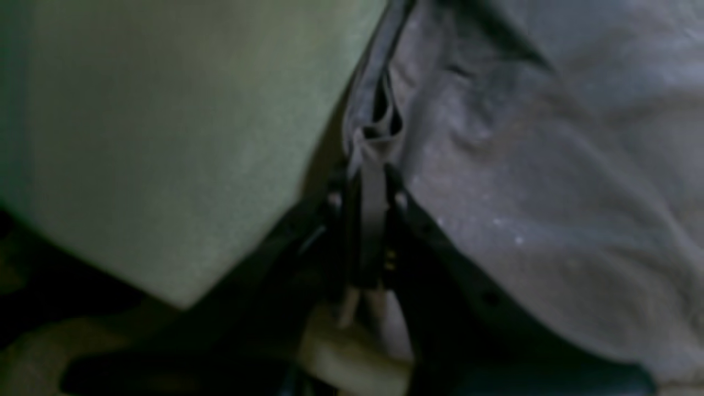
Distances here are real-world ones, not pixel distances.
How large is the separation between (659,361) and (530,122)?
0.470 feet

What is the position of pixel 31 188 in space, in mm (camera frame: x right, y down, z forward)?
(-127, -5, 114)

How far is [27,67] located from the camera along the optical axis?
0.112 meters

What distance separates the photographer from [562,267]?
5.72 inches

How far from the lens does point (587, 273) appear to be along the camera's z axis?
14.7 cm

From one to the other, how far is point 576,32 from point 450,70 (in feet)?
0.229

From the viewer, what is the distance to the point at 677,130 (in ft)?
0.507

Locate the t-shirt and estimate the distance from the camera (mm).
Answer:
[550,193], 146 mm

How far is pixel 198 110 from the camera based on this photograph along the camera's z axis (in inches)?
4.86

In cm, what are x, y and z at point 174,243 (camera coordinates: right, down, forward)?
(-7.6, 1.8, 12.4)

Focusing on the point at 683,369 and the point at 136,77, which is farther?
the point at 683,369

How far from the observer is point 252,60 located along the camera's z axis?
12.6cm

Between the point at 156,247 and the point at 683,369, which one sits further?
the point at 683,369

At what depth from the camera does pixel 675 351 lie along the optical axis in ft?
0.508

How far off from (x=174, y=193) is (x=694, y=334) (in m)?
0.270

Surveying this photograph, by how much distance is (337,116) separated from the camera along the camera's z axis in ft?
0.437

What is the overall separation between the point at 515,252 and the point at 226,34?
161 mm

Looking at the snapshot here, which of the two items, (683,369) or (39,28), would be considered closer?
(39,28)
